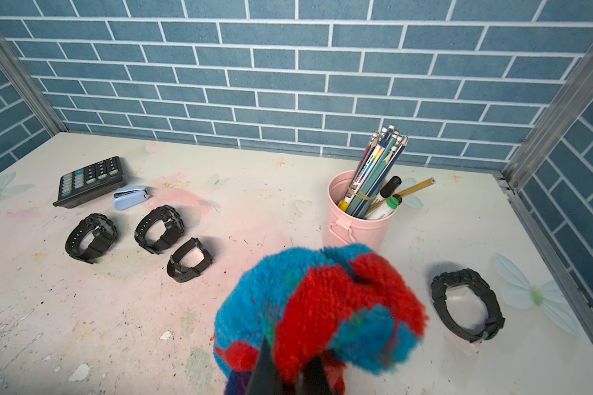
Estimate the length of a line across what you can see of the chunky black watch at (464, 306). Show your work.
Actual span ≈ 8.2 cm
Endpoints: (439, 316), (495, 295)
Span in pixels = sqrt((495 - 439)^2 + (316 - 295)^2) = 60 px
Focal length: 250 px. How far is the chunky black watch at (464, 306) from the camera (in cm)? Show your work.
Depth = focal length * actual span / span in pixels = 250 * 8.2 / 60 = 34.2 cm
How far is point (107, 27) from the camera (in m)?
0.52
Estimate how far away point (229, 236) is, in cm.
44.1
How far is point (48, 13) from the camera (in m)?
0.53
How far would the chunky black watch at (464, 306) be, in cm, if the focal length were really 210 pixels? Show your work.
Depth = focal length * actual span / span in pixels = 210 * 8.2 / 60 = 28.7 cm
